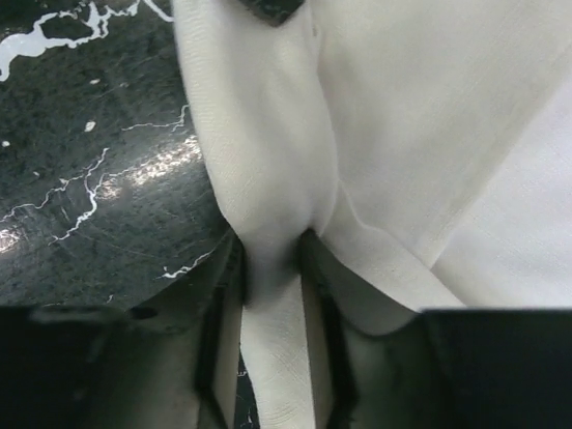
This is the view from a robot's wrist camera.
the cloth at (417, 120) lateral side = Right
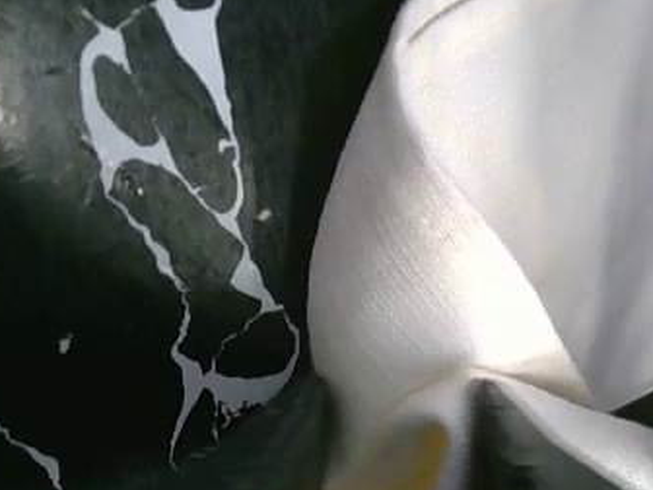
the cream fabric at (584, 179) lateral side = Right
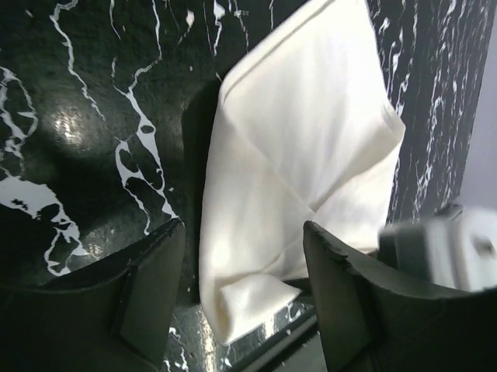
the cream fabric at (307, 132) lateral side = Right
